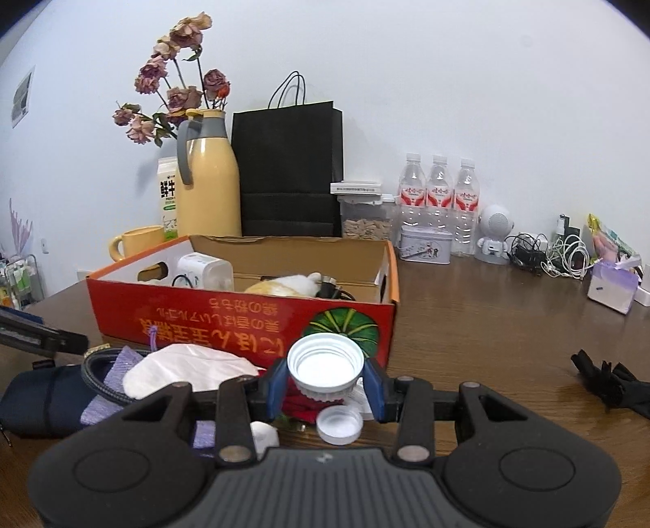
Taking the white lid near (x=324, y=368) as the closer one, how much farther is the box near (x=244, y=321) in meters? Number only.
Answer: 0.091
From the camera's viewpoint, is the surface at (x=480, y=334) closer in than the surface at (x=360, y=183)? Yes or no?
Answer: Yes
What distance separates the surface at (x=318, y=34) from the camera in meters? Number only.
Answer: 0.623
